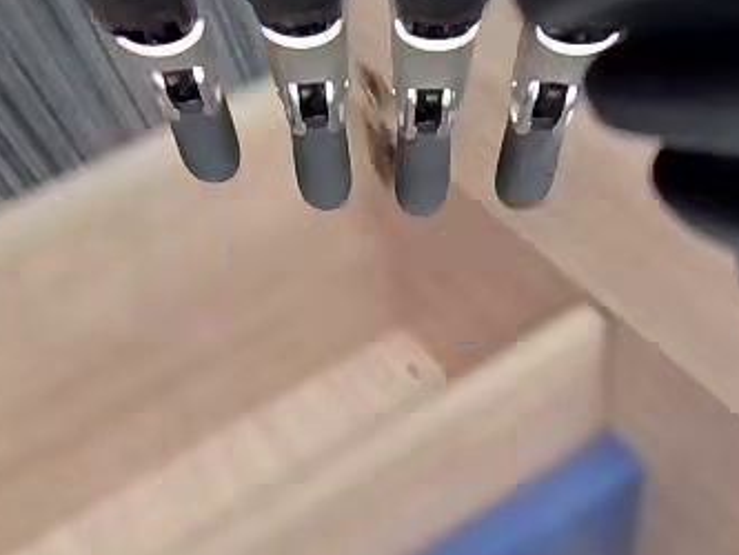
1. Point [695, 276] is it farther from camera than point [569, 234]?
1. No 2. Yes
1
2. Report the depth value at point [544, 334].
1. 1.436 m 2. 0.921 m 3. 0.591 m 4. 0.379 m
4
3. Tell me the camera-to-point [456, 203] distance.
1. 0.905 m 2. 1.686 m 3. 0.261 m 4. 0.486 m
4
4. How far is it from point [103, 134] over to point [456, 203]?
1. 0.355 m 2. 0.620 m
1
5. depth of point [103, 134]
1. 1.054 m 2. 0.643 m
2
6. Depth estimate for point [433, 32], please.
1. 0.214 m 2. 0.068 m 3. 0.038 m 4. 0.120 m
4
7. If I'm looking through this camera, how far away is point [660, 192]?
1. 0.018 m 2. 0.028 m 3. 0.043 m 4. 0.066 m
4
